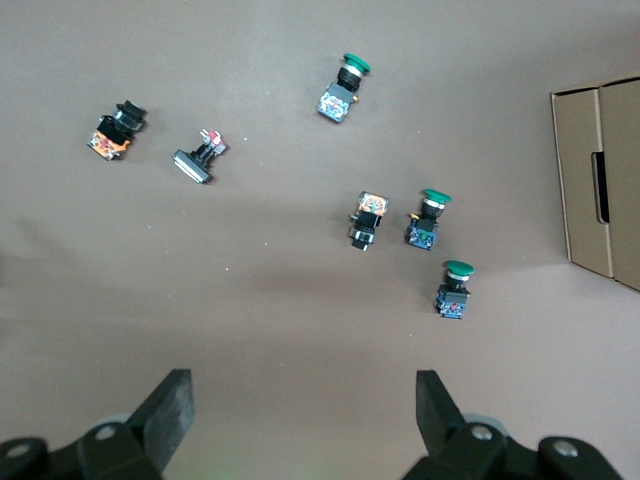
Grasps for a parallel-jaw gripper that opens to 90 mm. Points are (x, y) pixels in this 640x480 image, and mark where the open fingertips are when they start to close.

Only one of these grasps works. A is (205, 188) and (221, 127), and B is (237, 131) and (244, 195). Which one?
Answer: A

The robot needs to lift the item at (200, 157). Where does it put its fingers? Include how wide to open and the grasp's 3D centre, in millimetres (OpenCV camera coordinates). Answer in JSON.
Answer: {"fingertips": [[193, 182], [220, 127]], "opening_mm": 82, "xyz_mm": [-152, -113, 507]}

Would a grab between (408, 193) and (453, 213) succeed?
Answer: Yes

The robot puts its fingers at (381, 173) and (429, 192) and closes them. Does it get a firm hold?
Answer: No

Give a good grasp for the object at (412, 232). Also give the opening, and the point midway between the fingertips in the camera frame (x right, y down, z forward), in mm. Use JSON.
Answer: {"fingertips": [[404, 211], [442, 224]], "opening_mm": 57, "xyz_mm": [140, -33, 534]}

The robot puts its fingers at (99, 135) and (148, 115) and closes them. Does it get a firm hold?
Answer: No

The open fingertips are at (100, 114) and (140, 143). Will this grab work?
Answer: Yes

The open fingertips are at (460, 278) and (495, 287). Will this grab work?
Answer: No

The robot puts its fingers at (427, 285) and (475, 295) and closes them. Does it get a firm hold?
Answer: Yes

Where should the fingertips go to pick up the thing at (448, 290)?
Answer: [[435, 312], [472, 263]]

